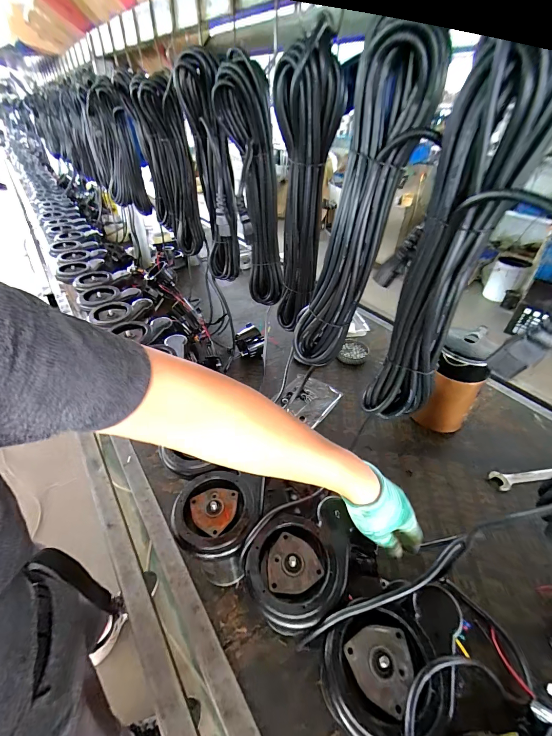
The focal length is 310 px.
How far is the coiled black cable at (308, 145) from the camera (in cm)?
41.9
